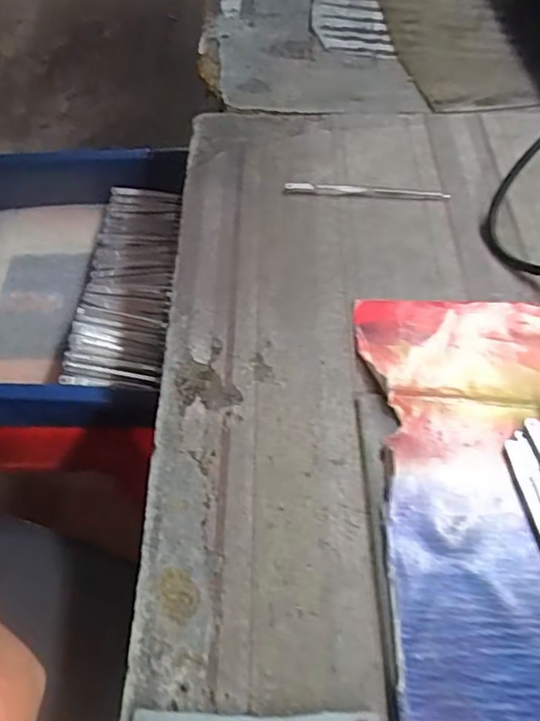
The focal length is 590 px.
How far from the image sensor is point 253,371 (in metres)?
0.324

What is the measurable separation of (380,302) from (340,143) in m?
0.148

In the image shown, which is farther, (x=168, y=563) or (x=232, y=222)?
(x=232, y=222)

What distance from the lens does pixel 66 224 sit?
603 mm

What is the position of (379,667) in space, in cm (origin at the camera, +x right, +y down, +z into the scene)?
(4.4, 12.4, 25.2)

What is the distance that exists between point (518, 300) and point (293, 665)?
0.769 feet

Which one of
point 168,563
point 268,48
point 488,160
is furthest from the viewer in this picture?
point 268,48

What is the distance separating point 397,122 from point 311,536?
0.318 m

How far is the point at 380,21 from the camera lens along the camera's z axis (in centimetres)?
52.0

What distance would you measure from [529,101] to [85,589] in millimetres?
482

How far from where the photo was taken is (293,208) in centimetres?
39.1

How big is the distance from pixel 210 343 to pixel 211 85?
0.259 metres

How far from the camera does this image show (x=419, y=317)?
34.5 cm

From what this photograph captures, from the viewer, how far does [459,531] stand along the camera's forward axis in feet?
0.917

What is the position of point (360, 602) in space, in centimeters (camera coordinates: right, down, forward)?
(3.8, 10.4, 26.4)

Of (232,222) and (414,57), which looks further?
(414,57)

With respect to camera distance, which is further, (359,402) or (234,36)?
(234,36)

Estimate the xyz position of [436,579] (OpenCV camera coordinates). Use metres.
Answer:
(0.071, 0.094, 0.268)

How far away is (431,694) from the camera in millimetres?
244

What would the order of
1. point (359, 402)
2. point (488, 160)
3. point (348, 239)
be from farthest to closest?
point (488, 160) → point (348, 239) → point (359, 402)

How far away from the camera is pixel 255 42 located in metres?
0.492

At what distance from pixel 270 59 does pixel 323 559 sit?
1.312 ft

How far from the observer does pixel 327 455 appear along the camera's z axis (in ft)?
0.986
